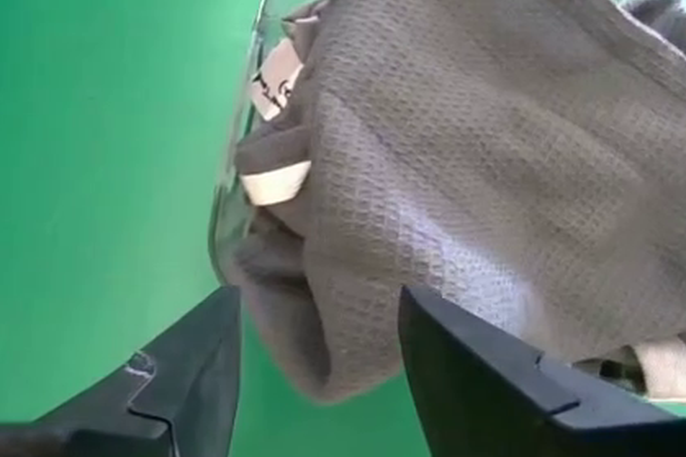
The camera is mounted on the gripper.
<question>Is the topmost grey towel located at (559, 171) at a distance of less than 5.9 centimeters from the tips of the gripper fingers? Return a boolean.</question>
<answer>false</answer>
